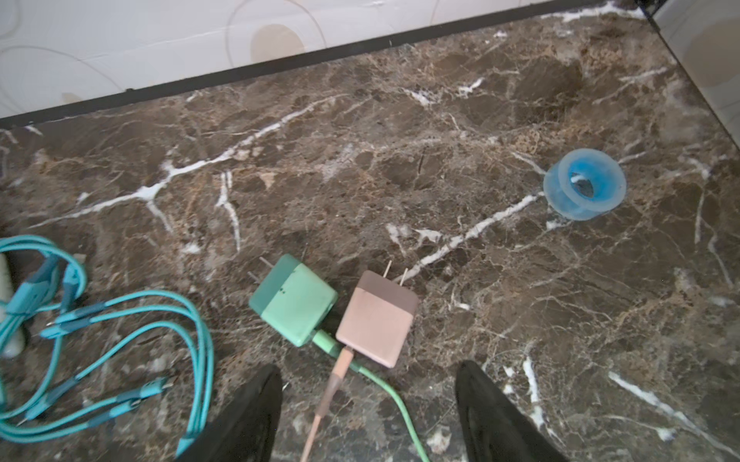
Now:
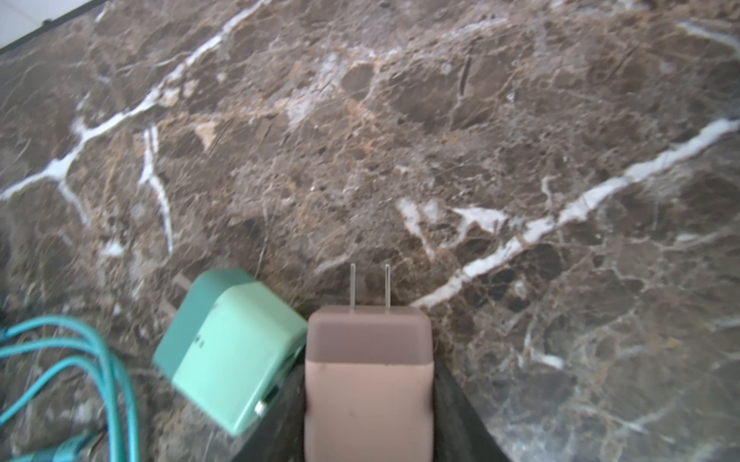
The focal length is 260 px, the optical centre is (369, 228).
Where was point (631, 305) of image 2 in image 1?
[498, 277]
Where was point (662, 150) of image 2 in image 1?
[507, 207]
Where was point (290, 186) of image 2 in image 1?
[323, 213]
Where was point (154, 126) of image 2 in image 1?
[229, 171]
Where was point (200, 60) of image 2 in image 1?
[265, 135]
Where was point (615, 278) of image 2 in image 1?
[491, 265]
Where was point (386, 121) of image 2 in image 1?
[380, 182]
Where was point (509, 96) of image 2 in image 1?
[441, 176]
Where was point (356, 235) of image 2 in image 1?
[363, 242]
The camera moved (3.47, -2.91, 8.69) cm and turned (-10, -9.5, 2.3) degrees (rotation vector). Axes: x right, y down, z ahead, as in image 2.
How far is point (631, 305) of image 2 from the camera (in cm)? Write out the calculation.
Same point in image 1: (498, 277)
Lens distortion: small
With the camera's turn undone = (498, 277) rotated by (10, 9.5, -2.3) degrees = (555, 227)
Shift in y = 227 - 305 = -78 px
Pixels from centre = 227 - 228 = -1 px
Depth = (focal length * move down - pixels from centre * move ahead) / shift = (260 * (-2.91) - (-1) * 8.69) / (-78) = (-756.6 - (-8.69)) / (-78) = -747.91 / (-78) = 9.6 cm
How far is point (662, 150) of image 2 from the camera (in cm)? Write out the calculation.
Same point in image 1: (507, 207)
Lens distortion: small
With the camera's turn undone = (507, 207) rotated by (10, 9.5, -2.3) degrees = (572, 147)
Shift in x = 572 - 662 = -90 px
Pixels from centre = 572 - 369 = 203 px
Depth = (focal length * move right - pixels from centre * move ahead) / shift = (260 * 3.47 - 203 * 8.69) / (-90) = (902.2 - 1764.07) / (-90) = -861.87 / (-90) = 9.6 cm
